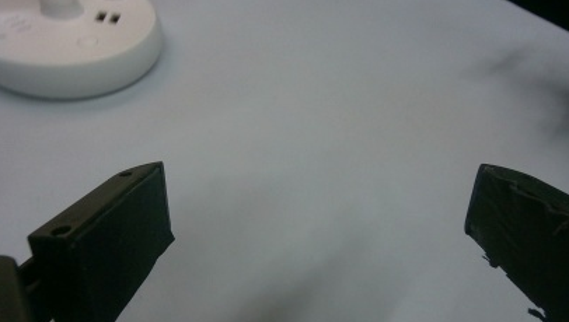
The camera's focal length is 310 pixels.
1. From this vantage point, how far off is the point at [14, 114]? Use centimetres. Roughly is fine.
Approximately 18 centimetres.
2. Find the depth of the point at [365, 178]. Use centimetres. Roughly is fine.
Its depth is about 20 centimetres.
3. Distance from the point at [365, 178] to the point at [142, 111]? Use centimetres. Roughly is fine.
~16 centimetres
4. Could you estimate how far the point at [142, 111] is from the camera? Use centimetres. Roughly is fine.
Somewhere near 20 centimetres.
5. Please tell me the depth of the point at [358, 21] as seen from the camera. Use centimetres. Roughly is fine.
34 centimetres from the camera.
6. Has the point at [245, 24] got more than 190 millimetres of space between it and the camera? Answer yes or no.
yes
